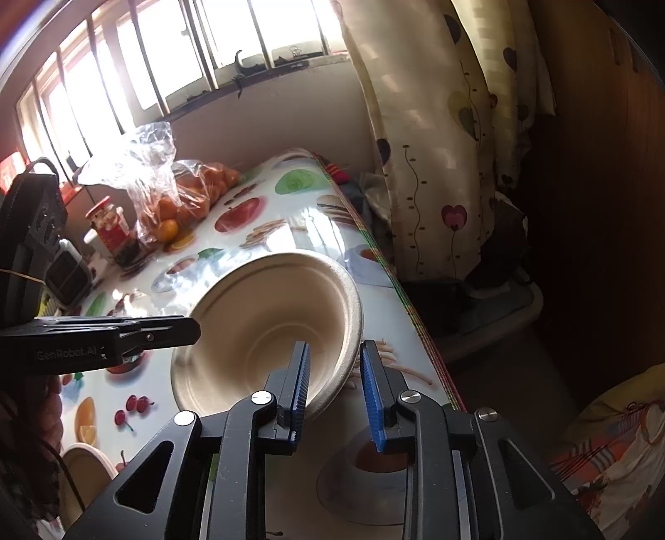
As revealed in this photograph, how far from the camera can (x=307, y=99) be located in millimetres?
482

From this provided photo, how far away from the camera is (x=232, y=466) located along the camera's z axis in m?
0.05

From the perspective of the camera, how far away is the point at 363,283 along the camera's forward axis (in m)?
0.21

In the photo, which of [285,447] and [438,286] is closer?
[285,447]

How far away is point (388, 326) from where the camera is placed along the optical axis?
0.18m

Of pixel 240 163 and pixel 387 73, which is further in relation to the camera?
pixel 240 163

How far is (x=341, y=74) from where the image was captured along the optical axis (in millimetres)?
452

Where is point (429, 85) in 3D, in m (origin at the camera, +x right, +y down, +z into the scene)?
(0.133, -0.269, 0.254)

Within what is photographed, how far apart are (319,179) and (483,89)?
313 mm

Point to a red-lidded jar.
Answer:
(110, 229)

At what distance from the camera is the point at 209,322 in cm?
17.1

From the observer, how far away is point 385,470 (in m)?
0.11

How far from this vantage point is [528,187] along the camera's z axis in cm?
52.7

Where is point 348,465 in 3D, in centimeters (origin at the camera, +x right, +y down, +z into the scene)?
(1.0, 10.4, 11.9)

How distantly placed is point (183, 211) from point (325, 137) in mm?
377

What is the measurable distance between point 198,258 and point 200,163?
239mm

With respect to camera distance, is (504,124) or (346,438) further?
(504,124)

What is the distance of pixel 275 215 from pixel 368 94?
0.24 m
